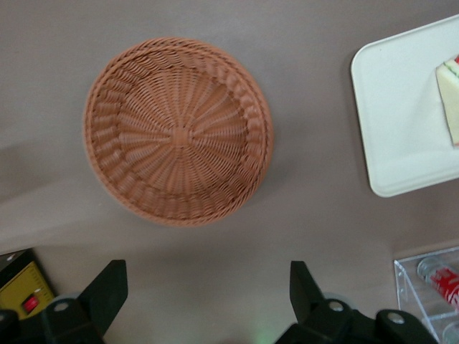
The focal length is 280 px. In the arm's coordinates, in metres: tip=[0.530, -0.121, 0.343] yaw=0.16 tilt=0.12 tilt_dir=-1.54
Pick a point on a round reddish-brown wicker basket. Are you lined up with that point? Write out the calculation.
Round reddish-brown wicker basket: at (178, 130)
Where the gripper would land: (225, 152)
Offset right in the image: about -0.079 m
Offset up in the image: about 0.038 m
Image right, in the arm's axes = (cos(yaw), sin(yaw)) = (cos(0.16), sin(0.16)) = (0.987, 0.159)
Image up, in the arm's axes = (-sin(yaw), cos(yaw)) = (-0.159, 0.987)
Move = offset right * image right + offset up * image up = -0.079 * (0.987, 0.159) + 0.038 * (-0.159, 0.987) = (-0.084, 0.025) m
Goal = tip + move = (0.530, -0.121) + (-0.084, 0.025) = (0.446, -0.096) m
Length of the move = sqrt((-0.084)^2 + 0.025^2) = 0.088 m
Lined up (within 0.02 m)? 0.088 >= 0.02, so no
